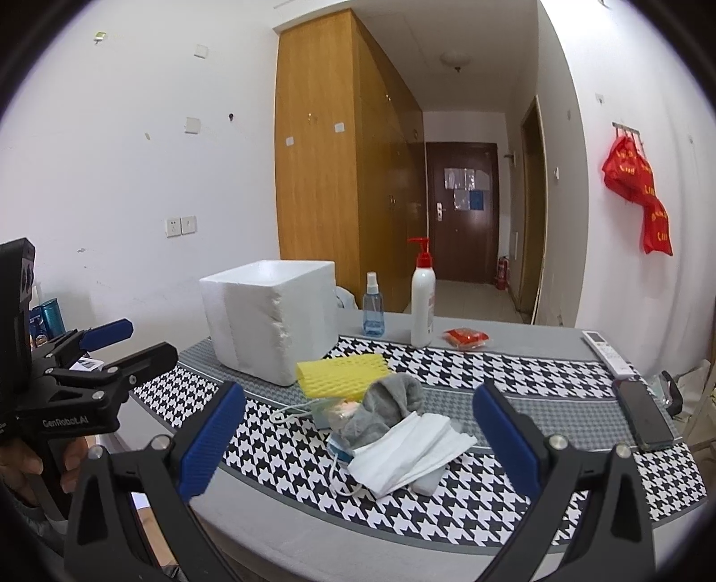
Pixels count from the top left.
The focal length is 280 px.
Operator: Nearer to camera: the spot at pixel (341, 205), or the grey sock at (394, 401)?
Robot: the grey sock at (394, 401)
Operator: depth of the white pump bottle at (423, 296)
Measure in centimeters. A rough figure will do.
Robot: around 47 centimeters
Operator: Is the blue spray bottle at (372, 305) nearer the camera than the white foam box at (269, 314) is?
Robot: no
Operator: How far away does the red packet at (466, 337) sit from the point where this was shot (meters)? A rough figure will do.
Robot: around 0.48 meters
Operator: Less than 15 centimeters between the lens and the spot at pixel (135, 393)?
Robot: no
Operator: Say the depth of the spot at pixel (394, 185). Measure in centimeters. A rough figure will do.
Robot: around 212 centimeters
